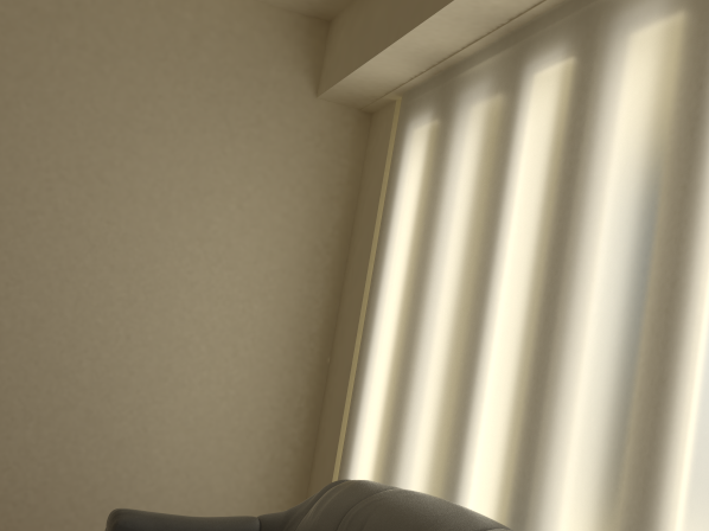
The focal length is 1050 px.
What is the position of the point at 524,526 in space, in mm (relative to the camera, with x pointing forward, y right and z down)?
(3068, 499, 766)

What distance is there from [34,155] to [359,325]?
5.47ft

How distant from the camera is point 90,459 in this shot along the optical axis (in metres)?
4.81

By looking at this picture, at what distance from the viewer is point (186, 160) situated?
5.03 metres

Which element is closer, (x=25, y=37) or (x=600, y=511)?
(x=600, y=511)

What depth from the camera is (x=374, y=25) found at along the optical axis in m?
4.55

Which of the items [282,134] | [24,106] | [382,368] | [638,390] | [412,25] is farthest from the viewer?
[282,134]

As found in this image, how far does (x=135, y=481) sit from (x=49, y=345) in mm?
740

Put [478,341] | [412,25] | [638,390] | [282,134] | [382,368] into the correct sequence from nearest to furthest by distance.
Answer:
1. [638,390]
2. [478,341]
3. [412,25]
4. [382,368]
5. [282,134]

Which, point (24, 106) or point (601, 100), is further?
point (24, 106)

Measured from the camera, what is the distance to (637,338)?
272cm

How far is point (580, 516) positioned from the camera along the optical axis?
2.80 m

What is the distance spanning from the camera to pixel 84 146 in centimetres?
488

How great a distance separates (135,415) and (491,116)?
2.20 m

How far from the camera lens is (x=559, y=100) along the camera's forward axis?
339 cm

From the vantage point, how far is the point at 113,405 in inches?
191

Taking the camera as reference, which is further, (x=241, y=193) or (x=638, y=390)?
(x=241, y=193)

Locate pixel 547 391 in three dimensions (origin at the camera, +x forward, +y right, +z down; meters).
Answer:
(3.10, 0.57, 0.37)

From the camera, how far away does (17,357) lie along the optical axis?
473 centimetres

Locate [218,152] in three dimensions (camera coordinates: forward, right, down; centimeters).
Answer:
(508, -65, -55)

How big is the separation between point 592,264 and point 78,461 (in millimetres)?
2777

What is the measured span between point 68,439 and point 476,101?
2.38 metres

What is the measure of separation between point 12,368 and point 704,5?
3.35m
